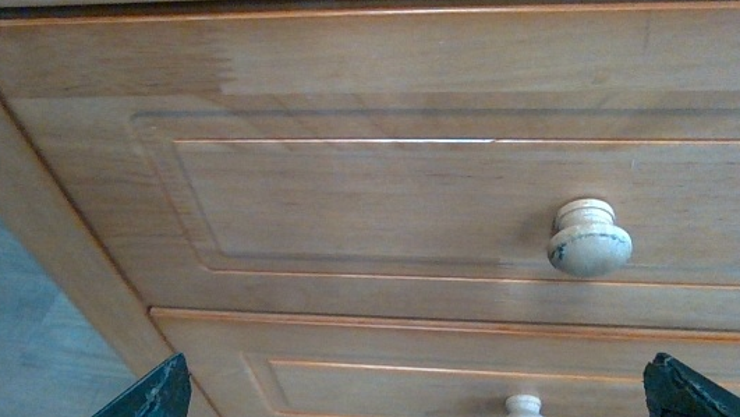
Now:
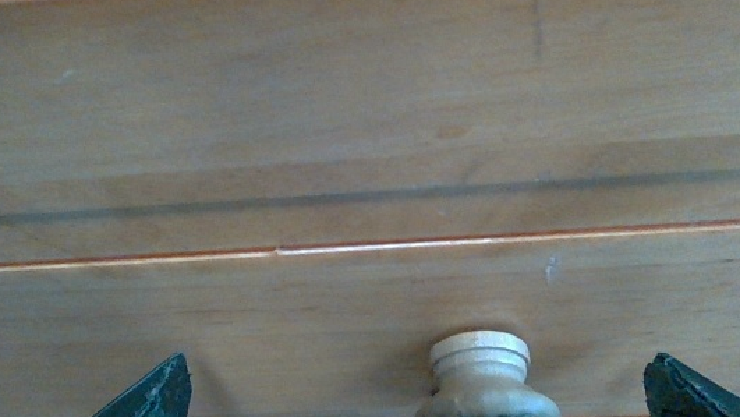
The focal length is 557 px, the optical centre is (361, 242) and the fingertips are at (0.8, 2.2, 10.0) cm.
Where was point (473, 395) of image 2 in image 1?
[587, 225]
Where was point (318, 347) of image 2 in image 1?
[494, 205]
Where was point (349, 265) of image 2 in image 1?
[529, 151]
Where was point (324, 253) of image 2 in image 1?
[518, 142]
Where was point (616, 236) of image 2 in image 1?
[672, 143]
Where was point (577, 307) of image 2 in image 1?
[645, 188]
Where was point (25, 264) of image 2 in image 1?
[361, 138]
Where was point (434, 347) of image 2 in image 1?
[561, 209]
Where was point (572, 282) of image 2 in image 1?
[645, 171]
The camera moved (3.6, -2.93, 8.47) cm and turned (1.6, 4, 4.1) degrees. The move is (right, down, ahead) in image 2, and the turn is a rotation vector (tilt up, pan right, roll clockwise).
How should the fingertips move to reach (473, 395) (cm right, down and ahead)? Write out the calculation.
In image 1: (587, 225)
Lens distortion: small
Corrected for the turn = (587, 225) rotated by (-1.6, -4, -4.1) degrees = (542, 226)
Parallax in y = 226 − 395 = -169 px
Pixels from centre = 226 − 242 = -16 px
Depth = (focal length × move down − pixels from centre × move ahead) ÷ parallax = (557 × (-2.93) − (-16) × 8.47) ÷ (-169) = (-1632.01 − (-135.52)) ÷ (-169) = -1496.49 ÷ (-169) = 8.9 cm
Right of the camera = (x − centre x) × depth ÷ focal length = (473 − 361) × 8.9 ÷ 557 = 1.8 cm
Down from the camera = (y − centre y) × depth ÷ focal length = (395 − 242) × 8.9 ÷ 557 = 2.4 cm
From the fingertips = (right, down, depth) − fingertips = (1.8, 2.4, 8.9) − (0.8, 2.2, 10.0) = (1.0, 0.2, -1.1) cm
Would closing now pinch that exact spot? yes
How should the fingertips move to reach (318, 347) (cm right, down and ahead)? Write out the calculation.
In image 1: (494, 205)
Lens distortion: small
Corrected for the turn = (494, 205) rotated by (-1.6, -4, -4.1) degrees = (451, 213)
Parallax in y = 213 − 347 = -134 px
Pixels from centre = 213 − 242 = -29 px
Depth = (focal length × move down − pixels from centre × move ahead) ÷ parallax = (557 × (-2.93) − (-29) × 8.47) ÷ (-134) = (-1632.01 − (-245.63)) ÷ (-134) = -1386.38 ÷ (-134) = 10.3 cm
Right of the camera = (x − centre x) × depth ÷ focal length = (318 − 361) × 10.3 ÷ 557 = -0.8 cm
Down from the camera = (y − centre y) × depth ÷ focal length = (347 − 242) × 10.3 ÷ 557 = 1.9 cm
From the fingertips = (right, down, depth) − fingertips = (-0.8, 1.9, 10.3) − (0.8, 2.2, 10.0) = (-1.6, -0.3, 0.3) cm
Would closing now pinch that exact spot? yes
